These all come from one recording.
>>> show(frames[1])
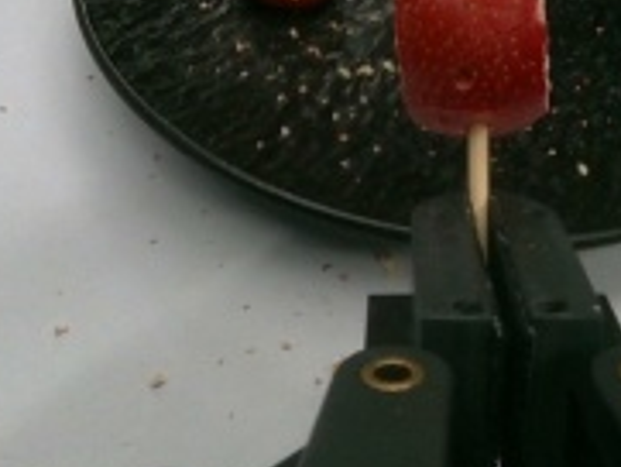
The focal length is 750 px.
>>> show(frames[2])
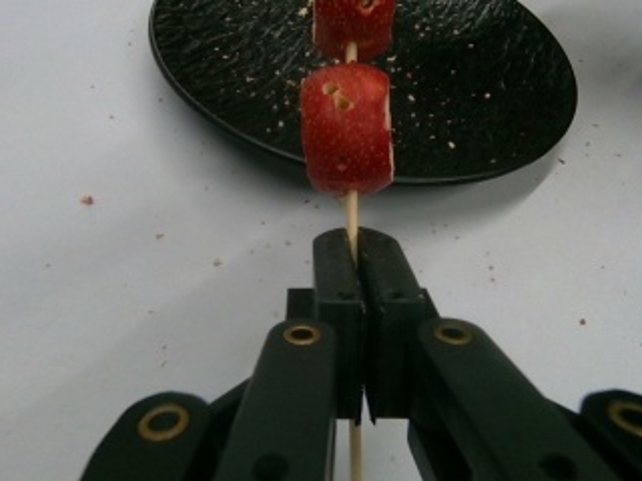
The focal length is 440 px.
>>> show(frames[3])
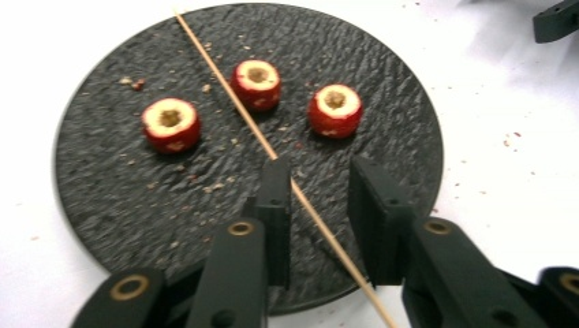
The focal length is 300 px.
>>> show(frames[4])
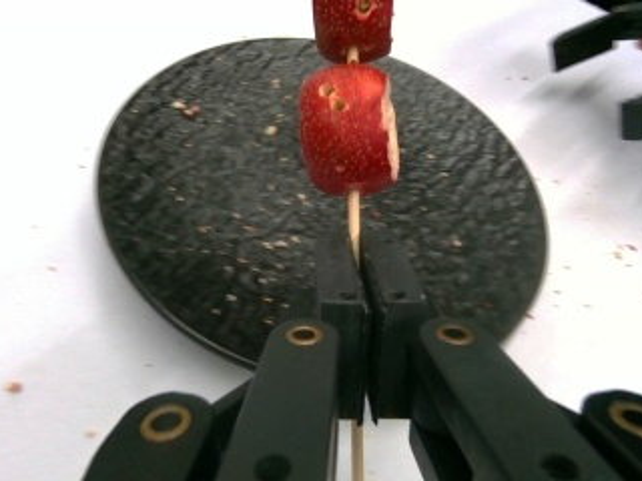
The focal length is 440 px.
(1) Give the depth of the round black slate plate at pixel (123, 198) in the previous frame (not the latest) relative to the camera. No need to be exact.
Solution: 0.14 m or so.
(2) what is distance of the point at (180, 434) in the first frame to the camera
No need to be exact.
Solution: Close to 0.15 m.
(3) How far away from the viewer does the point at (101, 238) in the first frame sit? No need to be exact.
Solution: Close to 0.18 m.
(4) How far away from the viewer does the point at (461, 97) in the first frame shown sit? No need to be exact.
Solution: The point at (461, 97) in the first frame shown sits about 0.09 m away.
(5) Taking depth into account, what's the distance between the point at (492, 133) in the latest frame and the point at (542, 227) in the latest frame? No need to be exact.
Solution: Around 0.07 m.
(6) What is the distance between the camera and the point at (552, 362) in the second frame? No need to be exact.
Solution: Approximately 0.15 m.
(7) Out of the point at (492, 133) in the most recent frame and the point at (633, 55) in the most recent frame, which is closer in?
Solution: The point at (492, 133) in the most recent frame, by the look of it.
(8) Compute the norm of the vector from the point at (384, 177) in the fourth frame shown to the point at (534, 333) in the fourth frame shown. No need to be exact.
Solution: About 0.14 m, straight-line.
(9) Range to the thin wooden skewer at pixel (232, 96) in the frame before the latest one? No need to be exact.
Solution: It's roughly 0.18 m from the lens.
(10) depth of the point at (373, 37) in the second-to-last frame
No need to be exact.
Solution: The camera is 0.21 m from the point at (373, 37) in the second-to-last frame.
